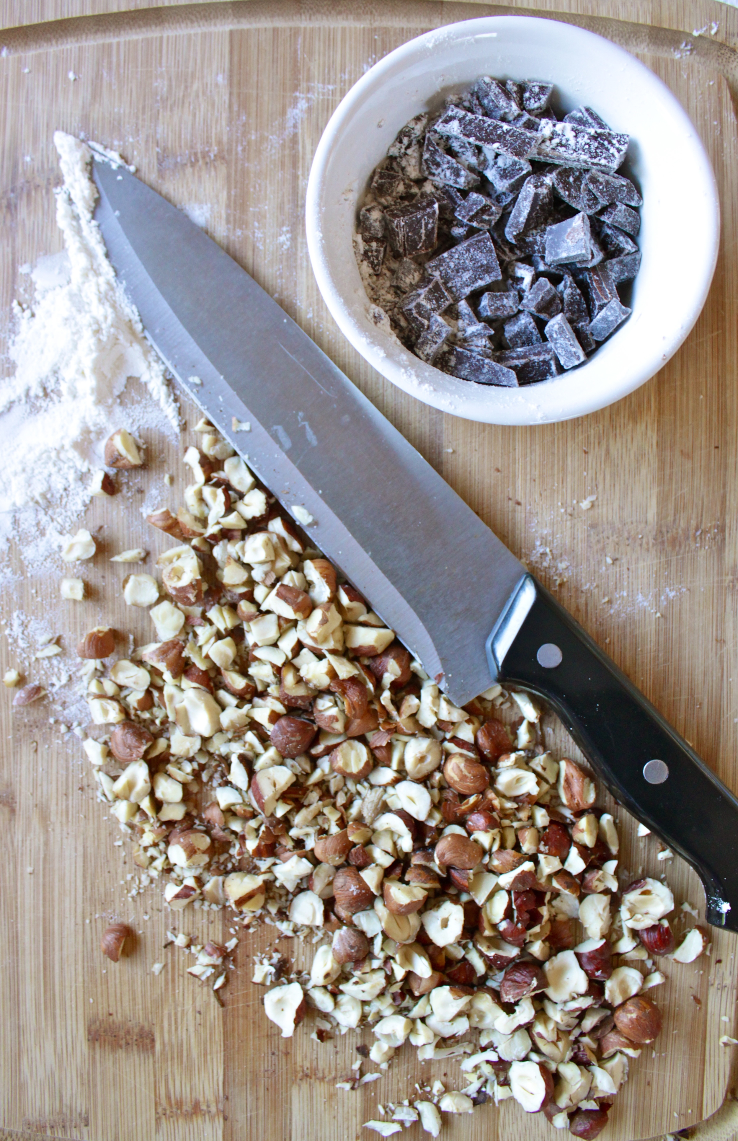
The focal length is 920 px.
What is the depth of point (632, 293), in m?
0.283
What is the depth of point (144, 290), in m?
0.293
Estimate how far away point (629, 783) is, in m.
0.287
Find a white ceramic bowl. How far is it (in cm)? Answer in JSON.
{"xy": [576, 84], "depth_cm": 27.5}
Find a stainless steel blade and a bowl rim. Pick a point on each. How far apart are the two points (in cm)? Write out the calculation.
Stainless steel blade: pixel (313, 435), depth: about 29.2 cm
Bowl rim: pixel (426, 374), depth: about 27.3 cm
Offset across the image: about 3.8 cm
Depth offset = 29.2 - 27.3 = 1.9 cm
Distance = sqrt(offset across the image^2 + depth offset^2) = sqrt(3.8^2 + 1.9^2) = 4.2 cm
